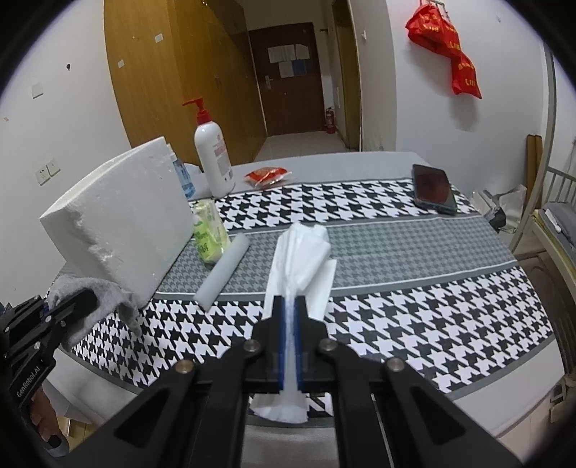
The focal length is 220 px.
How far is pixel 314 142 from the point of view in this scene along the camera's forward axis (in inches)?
118.51

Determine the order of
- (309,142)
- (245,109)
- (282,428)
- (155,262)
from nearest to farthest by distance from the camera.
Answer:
(282,428)
(155,262)
(245,109)
(309,142)

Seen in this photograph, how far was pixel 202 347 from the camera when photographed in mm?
189

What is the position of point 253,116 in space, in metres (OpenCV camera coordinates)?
(-0.507, -1.862, 2.777)

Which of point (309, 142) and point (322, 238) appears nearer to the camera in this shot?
point (322, 238)

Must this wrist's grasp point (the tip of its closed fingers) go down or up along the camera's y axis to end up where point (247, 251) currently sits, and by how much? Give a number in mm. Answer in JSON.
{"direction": "up", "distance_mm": 28}

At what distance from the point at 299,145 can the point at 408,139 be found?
211.5cm

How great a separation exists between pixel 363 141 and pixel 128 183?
6.878 ft

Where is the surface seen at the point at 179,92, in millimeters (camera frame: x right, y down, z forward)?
(-702, -981, 1036)

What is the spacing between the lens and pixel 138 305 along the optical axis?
22.1cm

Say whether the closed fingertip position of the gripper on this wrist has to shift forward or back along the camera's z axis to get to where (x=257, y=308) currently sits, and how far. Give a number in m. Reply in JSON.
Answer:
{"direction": "forward", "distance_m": 0.089}

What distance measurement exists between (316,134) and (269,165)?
3335 mm

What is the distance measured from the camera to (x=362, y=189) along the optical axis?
0.363 meters

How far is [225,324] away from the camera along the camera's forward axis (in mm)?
207

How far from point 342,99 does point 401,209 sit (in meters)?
2.743

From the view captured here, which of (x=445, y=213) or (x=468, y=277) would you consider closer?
(x=468, y=277)

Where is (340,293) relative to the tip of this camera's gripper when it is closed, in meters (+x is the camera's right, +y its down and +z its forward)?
(0.052, 0.013, 0.087)

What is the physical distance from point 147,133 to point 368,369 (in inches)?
70.03

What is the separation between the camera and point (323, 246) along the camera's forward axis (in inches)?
5.78

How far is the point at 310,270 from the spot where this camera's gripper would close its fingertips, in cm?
2.4

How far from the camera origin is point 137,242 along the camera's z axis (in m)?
0.218

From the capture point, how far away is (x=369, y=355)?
16.3 centimetres

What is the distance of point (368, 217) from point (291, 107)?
3727 millimetres

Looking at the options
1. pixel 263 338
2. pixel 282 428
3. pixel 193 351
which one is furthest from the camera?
pixel 193 351

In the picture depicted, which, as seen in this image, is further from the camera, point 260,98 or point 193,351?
point 260,98

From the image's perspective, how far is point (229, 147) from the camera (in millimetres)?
1896

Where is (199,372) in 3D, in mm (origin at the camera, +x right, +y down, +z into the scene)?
(-33, 46, 66)
